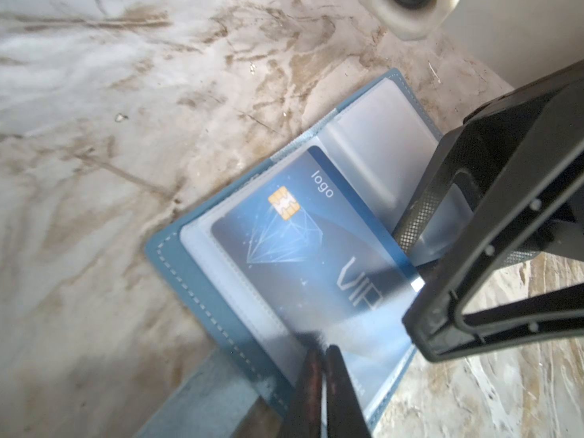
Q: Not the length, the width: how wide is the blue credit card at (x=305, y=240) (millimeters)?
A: approx. 54 mm
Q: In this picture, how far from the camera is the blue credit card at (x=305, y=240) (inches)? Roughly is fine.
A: approx. 4 in
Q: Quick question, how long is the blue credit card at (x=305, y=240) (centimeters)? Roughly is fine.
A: approx. 8 cm
